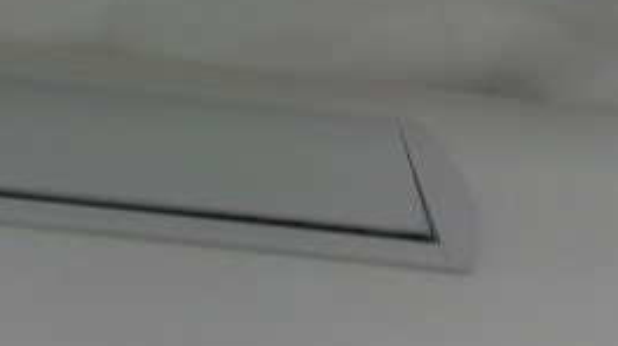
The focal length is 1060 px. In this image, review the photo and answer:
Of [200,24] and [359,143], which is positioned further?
[200,24]

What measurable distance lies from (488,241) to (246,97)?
5.50 inches

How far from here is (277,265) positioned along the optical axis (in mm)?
409

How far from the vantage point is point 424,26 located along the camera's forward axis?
0.555m

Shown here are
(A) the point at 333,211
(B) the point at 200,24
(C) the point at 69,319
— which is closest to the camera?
(C) the point at 69,319

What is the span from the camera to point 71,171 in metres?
0.435

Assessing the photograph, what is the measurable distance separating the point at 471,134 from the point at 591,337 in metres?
0.136

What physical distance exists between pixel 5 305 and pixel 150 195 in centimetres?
8.9

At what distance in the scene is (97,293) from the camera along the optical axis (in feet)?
1.235

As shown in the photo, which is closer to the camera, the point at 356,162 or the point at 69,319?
the point at 69,319

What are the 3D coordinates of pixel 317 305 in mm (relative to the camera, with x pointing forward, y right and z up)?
(393, 3, -48)

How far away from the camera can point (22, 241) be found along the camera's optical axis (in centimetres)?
39.2

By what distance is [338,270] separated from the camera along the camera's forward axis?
414 mm

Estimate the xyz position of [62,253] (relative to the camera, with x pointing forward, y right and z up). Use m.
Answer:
(0.390, -0.092, -0.031)

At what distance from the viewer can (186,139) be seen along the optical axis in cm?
47.3

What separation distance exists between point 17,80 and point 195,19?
0.099 metres

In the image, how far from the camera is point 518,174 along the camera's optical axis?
1.623ft

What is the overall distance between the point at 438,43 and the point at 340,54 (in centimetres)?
5.0

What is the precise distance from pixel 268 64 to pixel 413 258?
0.169m

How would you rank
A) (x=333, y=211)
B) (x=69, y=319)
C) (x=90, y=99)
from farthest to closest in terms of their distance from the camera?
1. (x=90, y=99)
2. (x=333, y=211)
3. (x=69, y=319)

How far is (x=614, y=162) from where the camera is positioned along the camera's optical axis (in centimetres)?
51.7

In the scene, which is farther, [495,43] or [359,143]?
[495,43]

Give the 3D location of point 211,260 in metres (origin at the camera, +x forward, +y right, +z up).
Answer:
(0.404, -0.037, -0.034)
